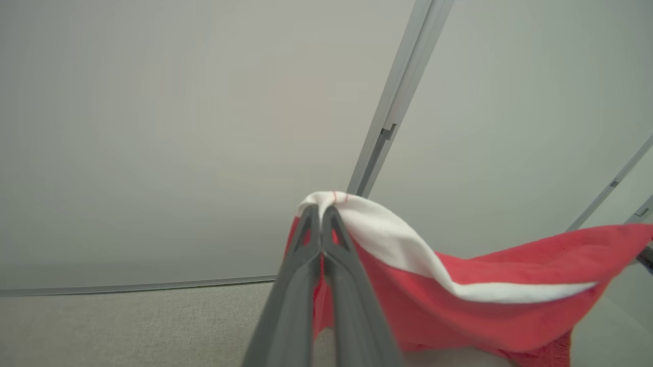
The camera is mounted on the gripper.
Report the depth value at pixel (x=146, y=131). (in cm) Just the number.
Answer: 31.1
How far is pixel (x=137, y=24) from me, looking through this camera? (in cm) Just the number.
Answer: 24.3
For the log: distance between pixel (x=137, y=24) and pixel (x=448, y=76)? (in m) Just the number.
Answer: 0.404
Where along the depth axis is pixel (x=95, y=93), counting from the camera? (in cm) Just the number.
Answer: 27.2
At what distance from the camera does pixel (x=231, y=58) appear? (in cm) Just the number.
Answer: 28.8
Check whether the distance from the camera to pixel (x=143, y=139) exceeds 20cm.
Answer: Yes
